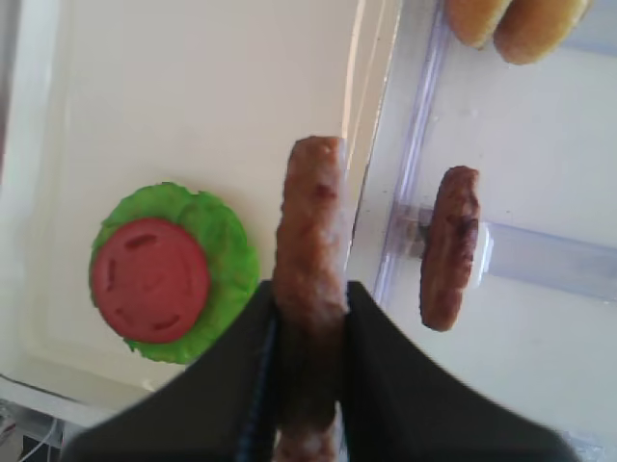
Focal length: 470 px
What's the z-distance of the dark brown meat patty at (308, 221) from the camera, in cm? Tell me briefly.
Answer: It's 10.3 cm away.
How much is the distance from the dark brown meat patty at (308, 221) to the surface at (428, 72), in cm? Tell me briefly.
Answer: Looks like 23.5 cm.
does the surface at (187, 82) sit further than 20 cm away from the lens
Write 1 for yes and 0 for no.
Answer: 1
